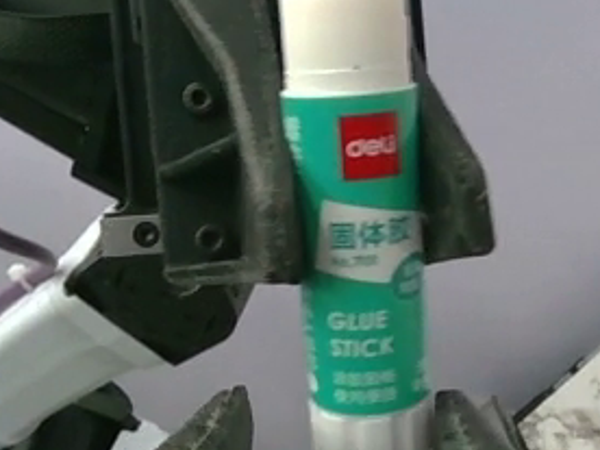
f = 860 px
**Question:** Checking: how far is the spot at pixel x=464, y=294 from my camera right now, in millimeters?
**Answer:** Seen from the camera, the spot at pixel x=464, y=294 lies at a depth of 764 millimeters.

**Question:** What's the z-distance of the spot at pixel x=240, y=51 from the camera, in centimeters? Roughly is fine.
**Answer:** From the viewpoint of this photo, the spot at pixel x=240, y=51 is 14 centimeters away.

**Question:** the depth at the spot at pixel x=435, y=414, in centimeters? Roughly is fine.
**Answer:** The range from the camera to the spot at pixel x=435, y=414 is 13 centimeters.

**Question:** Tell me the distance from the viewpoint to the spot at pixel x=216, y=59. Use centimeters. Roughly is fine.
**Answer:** From the viewpoint of this photo, the spot at pixel x=216, y=59 is 15 centimeters away.

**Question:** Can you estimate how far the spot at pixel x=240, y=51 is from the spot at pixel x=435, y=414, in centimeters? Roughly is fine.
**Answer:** The direct distance between the spot at pixel x=435, y=414 and the spot at pixel x=240, y=51 works out to 7 centimeters.

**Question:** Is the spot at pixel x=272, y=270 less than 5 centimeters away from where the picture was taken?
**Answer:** Nope.

